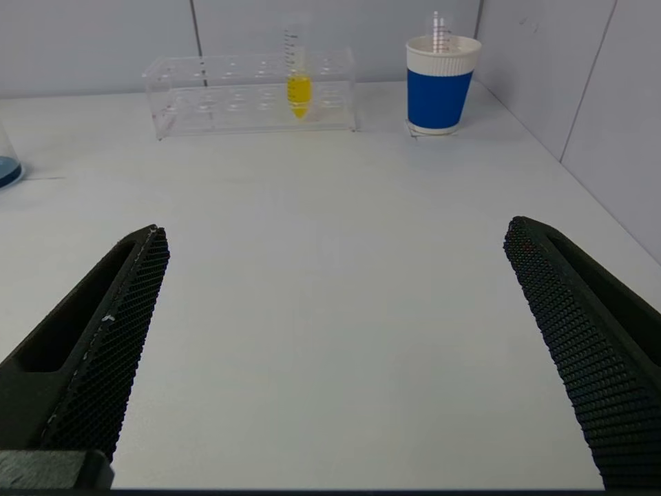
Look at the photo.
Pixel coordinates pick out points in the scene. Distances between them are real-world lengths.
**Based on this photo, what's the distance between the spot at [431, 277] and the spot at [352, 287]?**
5.7 centimetres

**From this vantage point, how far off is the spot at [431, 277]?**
32.4 centimetres

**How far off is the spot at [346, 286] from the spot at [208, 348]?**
10.3 centimetres

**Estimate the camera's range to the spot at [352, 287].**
31.6 centimetres

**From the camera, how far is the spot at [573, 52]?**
43.5 centimetres

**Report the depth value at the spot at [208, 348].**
27.2 centimetres

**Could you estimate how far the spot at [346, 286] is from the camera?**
31.7 centimetres

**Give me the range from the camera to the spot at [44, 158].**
48.7 centimetres

